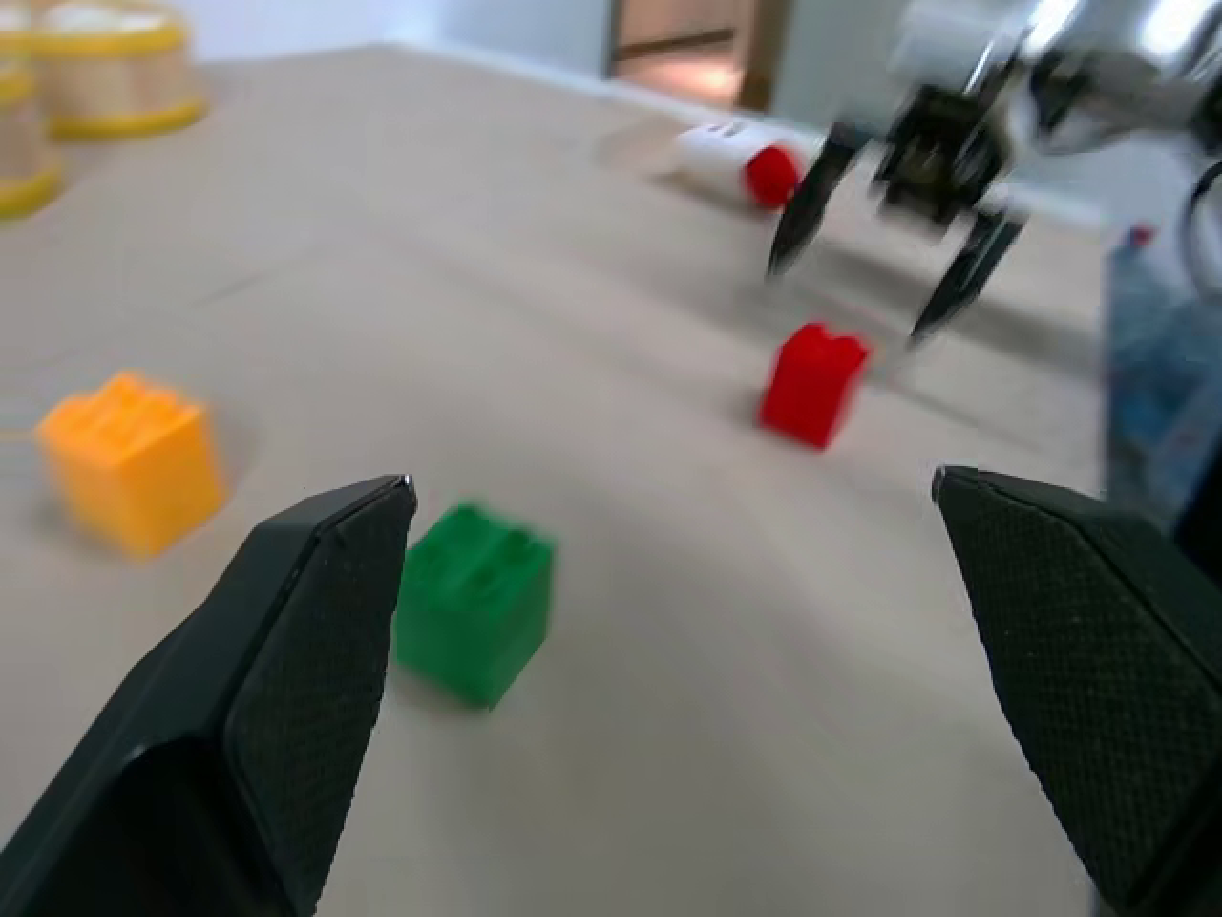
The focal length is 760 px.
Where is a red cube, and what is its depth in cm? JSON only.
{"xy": [821, 367], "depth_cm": 29.2}
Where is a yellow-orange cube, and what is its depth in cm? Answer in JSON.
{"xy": [128, 453], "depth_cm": 20.6}
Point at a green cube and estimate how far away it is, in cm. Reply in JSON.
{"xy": [472, 610], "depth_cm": 18.0}
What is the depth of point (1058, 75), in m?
0.323
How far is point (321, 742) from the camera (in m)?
0.070
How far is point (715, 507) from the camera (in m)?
0.276
